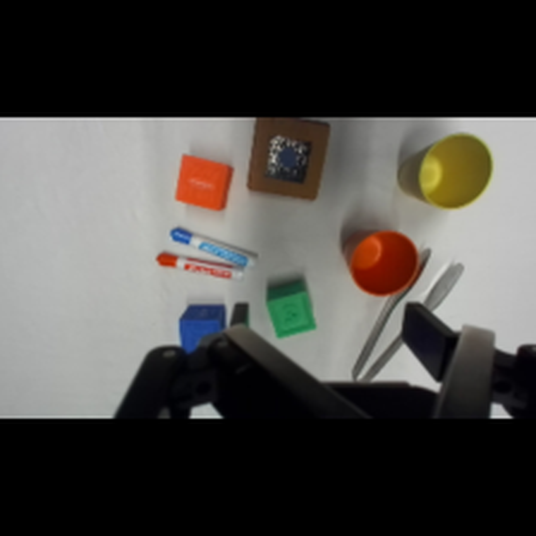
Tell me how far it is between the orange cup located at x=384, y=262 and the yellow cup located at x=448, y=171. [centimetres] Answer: Approximately 14.3 cm.
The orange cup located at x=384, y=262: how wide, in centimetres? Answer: Approximately 9.2 cm.
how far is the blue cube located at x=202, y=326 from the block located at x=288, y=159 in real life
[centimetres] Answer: Approximately 24.8 cm.
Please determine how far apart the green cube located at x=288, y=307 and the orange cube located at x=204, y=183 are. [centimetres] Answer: Approximately 19.5 cm.
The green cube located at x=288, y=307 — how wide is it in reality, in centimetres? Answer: Approximately 5.9 cm.
